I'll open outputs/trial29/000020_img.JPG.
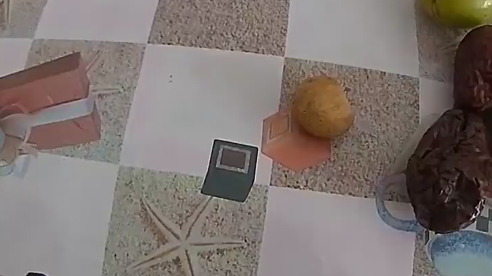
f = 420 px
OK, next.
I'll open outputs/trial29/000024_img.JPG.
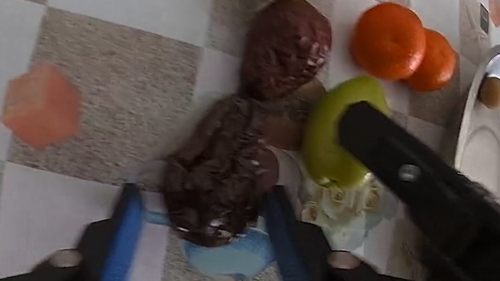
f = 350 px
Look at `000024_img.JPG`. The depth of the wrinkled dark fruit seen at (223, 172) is twelve centimetres.
